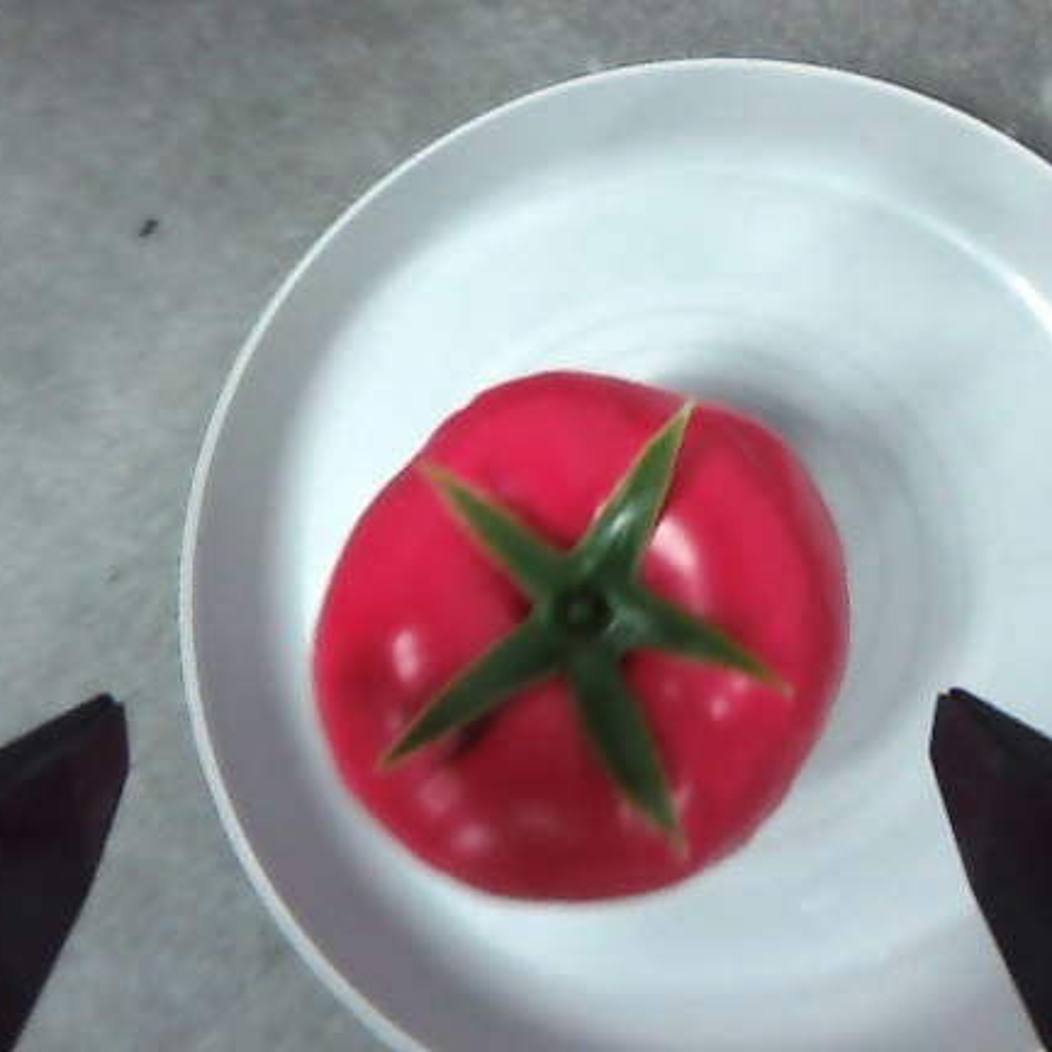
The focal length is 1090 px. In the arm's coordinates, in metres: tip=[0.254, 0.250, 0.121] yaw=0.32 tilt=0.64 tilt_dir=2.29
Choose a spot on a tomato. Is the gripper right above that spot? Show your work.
Tomato: at (583, 634)
Where the gripper would land: (578, 724)
Gap right in the picture: about 0.001 m
Gap up in the picture: about 0.011 m
Picture right, in the arm's axes = (cos(yaw), sin(yaw)) = (cos(0.32), sin(0.32)) = (0.949, 0.315)
Picture up, in the arm's axes = (-sin(yaw), cos(yaw)) = (-0.315, 0.949)
Move = gap right * picture right + gap up * picture up = 0.001 * (0.949, 0.315) + 0.011 * (-0.315, 0.949) = (-0.003, 0.011) m
Goal = tip + move = (0.254, 0.250) + (-0.003, 0.011) = (0.251, 0.261) m
Distance to move = sqrt((-0.003)^2 + 0.011^2) = 0.011 m
Lined up (within 0.02 m)? 0.011 < 0.02, so yes
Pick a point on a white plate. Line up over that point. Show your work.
White plate: at (950, 322)
Where the gripper would land: (578, 724)
Gap right in the picture: about 0.055 m
Gap up in the picture: about 0.071 m
Picture right, in the arm's axes = (cos(yaw), sin(yaw)) = (cos(0.32), sin(0.32)) = (0.949, 0.315)
Picture up, in the arm's axes = (-sin(yaw), cos(yaw)) = (-0.315, 0.949)
Move = gap right * picture right + gap up * picture up = 0.055 * (0.949, 0.315) + 0.071 * (-0.315, 0.949) = (0.030, 0.085) m
Goal = tip + move = (0.254, 0.250) + (0.030, 0.085) = (0.284, 0.335) m
Distance to move = sqrt(0.030^2 + 0.085^2) = 0.090 m
Lined up before the move (within 0.02 m)? 0.090 >= 0.02, so no
